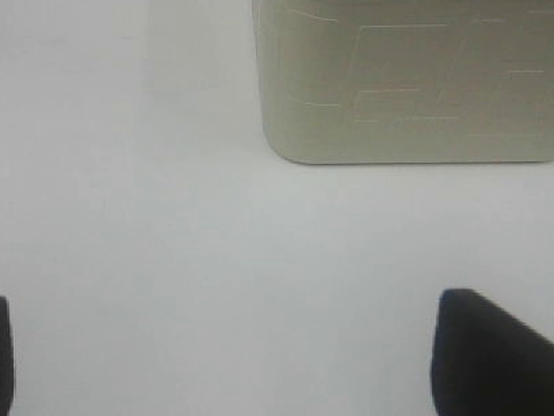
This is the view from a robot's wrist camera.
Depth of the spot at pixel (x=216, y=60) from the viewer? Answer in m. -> About 0.532 m
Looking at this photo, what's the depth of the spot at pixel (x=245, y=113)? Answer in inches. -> About 19.7 in
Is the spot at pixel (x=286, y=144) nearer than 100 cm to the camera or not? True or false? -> True
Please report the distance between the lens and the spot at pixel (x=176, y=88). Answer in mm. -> About 509 mm
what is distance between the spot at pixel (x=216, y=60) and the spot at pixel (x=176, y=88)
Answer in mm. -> About 45 mm
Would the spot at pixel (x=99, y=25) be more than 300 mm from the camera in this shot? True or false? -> True
